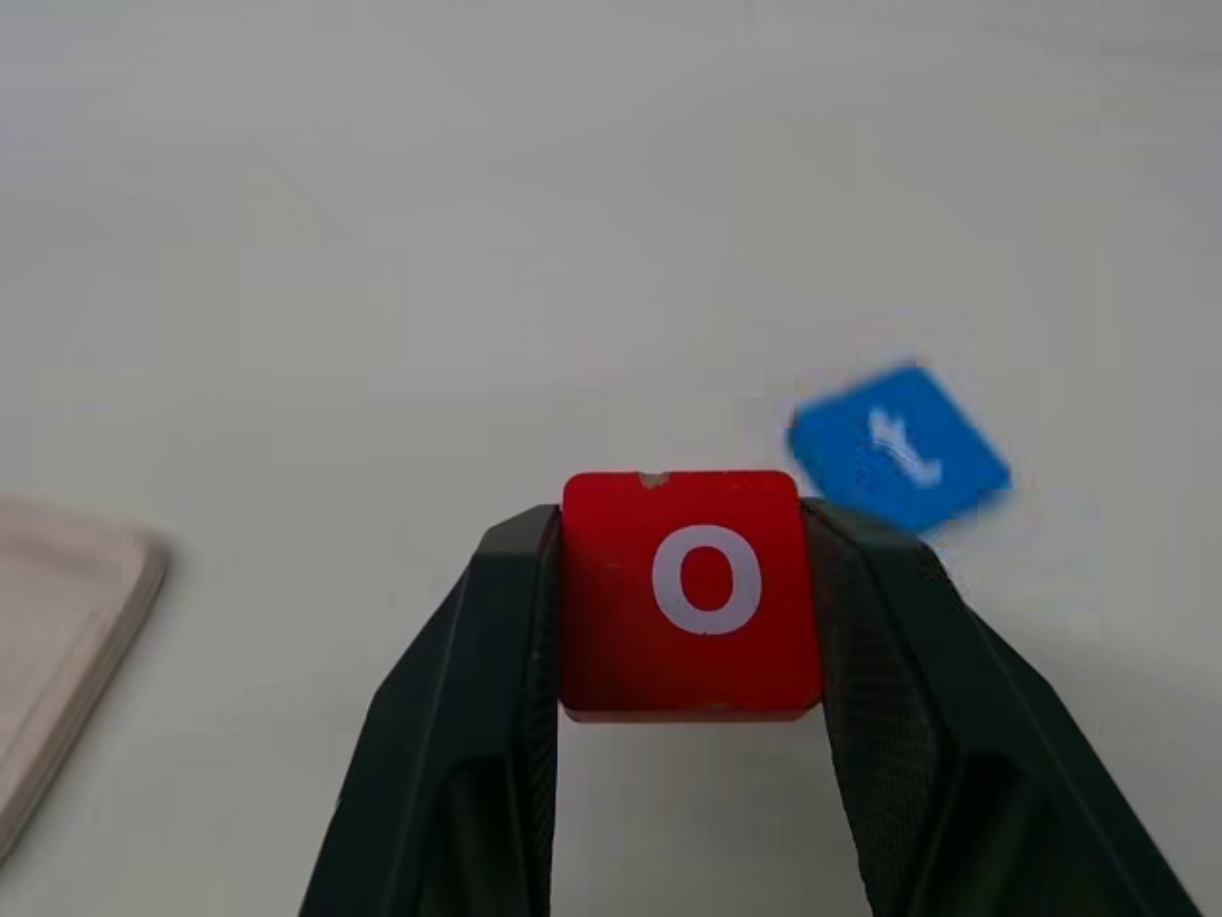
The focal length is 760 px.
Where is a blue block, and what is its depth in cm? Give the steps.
Pixel: (888, 447)
Opposite edges: (846, 394), (947, 519)
Apparent size = √((947 - 846)² + (519 - 394)²) = 161 px
Physical size ≈ 3.3 cm
Distance from the camera = focal length × physical size / apparent size = 760 × 3.3 / 161 = 15.6 cm
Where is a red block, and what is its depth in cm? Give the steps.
Pixel: (684, 572)
Opposite edges: (689, 472), (691, 718)
Apparent size = √((691 - 689)² + (718 - 472)²) = 246 px
Physical size ≈ 3.0 cm
Distance from the camera = focal length × physical size / apparent size = 760 × 3.0 / 246 = 9.3 cm
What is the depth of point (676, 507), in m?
0.094
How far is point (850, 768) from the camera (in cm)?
7.7
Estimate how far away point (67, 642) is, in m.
0.145
